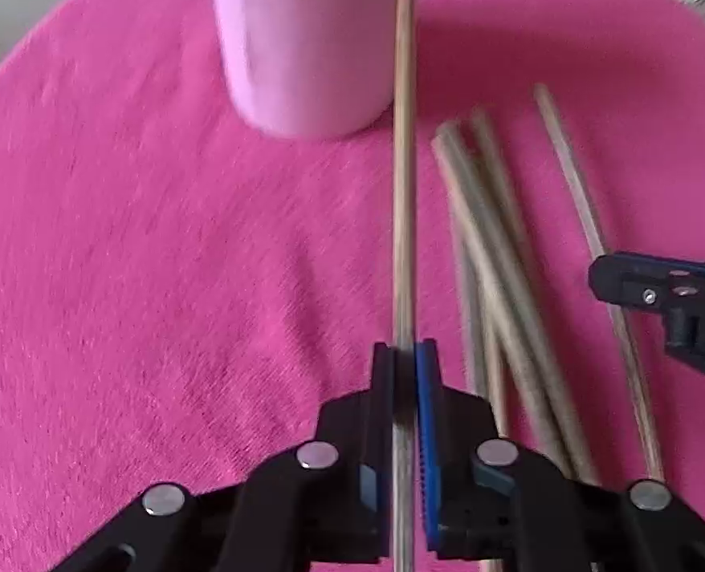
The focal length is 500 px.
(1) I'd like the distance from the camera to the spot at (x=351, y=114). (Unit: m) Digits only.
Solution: 0.199
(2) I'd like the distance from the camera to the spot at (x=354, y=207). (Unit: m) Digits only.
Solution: 0.203
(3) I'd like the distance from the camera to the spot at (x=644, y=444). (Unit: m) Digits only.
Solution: 0.181
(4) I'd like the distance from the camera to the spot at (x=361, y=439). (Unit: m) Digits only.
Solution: 0.090
